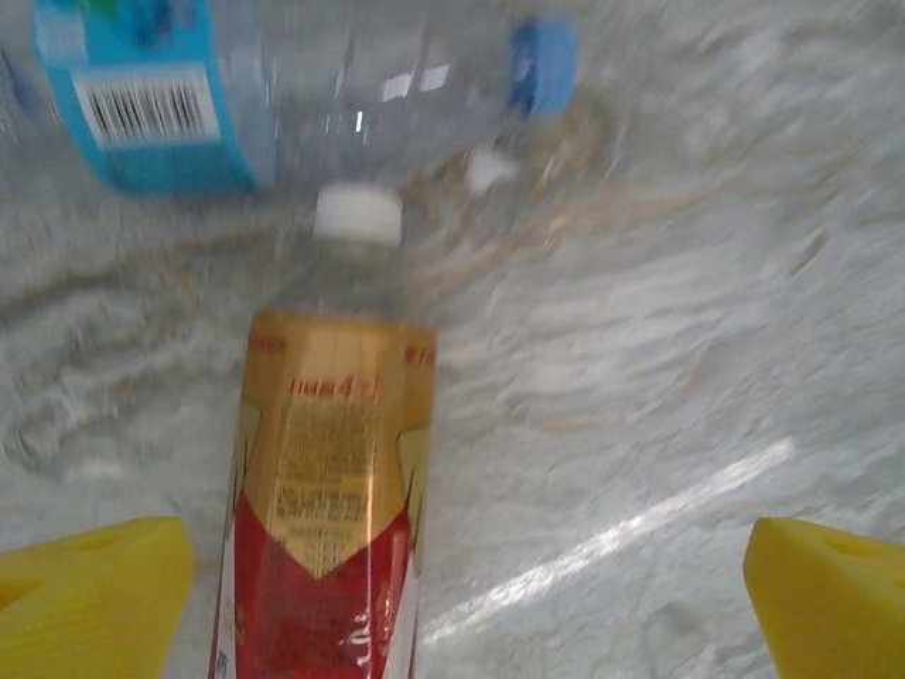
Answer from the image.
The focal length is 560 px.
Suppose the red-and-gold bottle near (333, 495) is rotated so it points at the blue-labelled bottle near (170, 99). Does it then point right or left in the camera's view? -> left
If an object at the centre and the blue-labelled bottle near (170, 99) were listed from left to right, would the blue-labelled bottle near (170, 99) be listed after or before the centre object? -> before
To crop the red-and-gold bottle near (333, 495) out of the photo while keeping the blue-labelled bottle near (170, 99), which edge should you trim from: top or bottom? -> bottom
